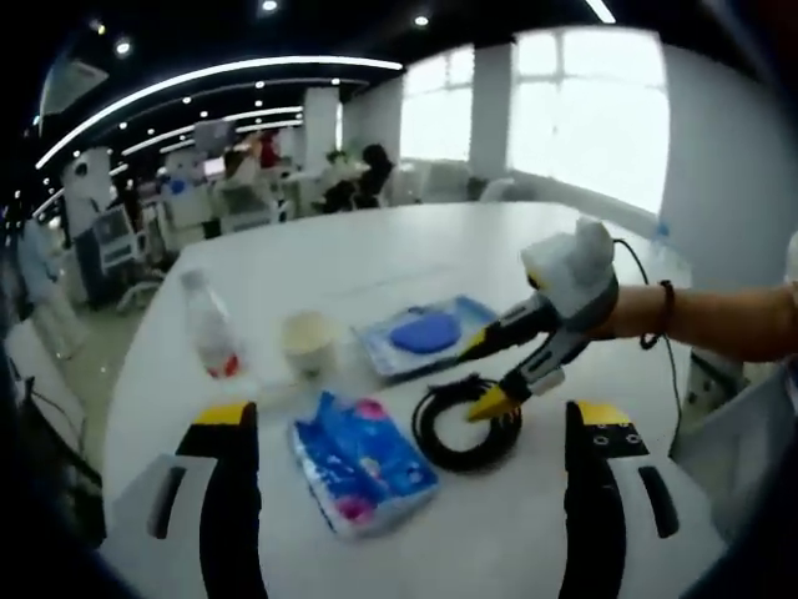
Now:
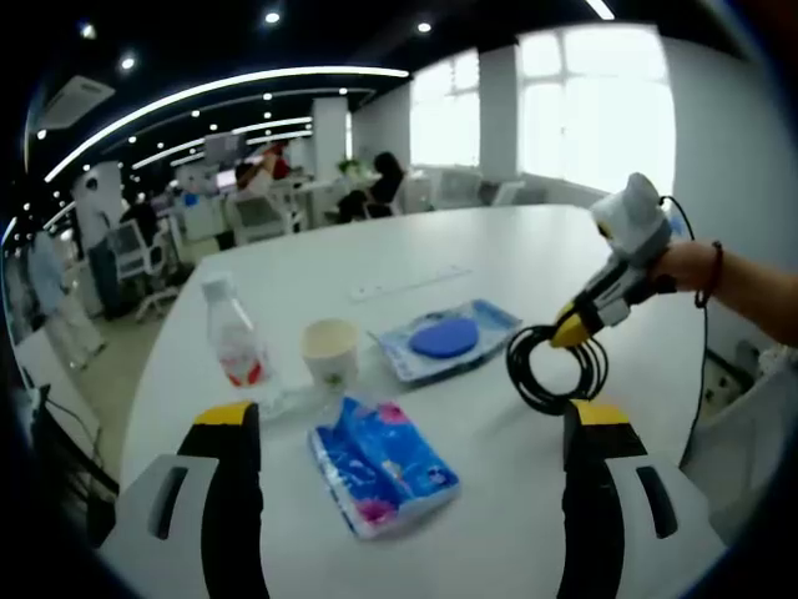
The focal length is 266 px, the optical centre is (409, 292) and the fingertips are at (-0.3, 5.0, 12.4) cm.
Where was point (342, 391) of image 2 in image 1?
[320, 385]
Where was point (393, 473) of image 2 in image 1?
[371, 471]
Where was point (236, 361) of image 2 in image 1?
[213, 353]
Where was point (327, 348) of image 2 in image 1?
[305, 342]
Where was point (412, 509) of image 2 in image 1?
[390, 508]
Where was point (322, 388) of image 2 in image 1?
[300, 382]
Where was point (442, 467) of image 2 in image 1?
[421, 465]
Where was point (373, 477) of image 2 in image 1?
[352, 474]
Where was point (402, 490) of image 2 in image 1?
[381, 488]
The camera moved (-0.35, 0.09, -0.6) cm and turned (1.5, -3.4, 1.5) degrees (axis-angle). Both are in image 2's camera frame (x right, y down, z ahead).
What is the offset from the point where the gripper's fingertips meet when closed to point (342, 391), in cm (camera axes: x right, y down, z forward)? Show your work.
Match in image 1: (320, 385)
Lens distortion: small
Without the rotation = (320, 385) rotated by (-1.5, 3.4, -1.5) degrees = (339, 393)
Shift in x = 339 − 342 = -3 px, too small to triangulate
Depth ≈ 27.9 cm
Right of the camera ≈ -7.6 cm
Down from the camera ≈ 11.2 cm
From the fingertips = (right, down, depth) − fingertips = (-7.6, 11.2, 27.9) − (-0.3, 5.0, 12.4) = (-7.3, 6.2, 15.5) cm
Between the fingers? no
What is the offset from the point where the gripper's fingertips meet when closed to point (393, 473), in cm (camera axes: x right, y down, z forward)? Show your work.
Match in image 1: (371, 471)
Lens distortion: too large to triangulate
Depth ≈ 18.4 cm
Right of the camera ≈ -1.4 cm
Down from the camera ≈ 15.1 cm
From the fingertips = (right, down, depth) − fingertips = (-1.4, 15.1, 18.4) − (-0.3, 5.0, 12.4) = (-1.1, 10.1, 6.0) cm
Between the fingers? no
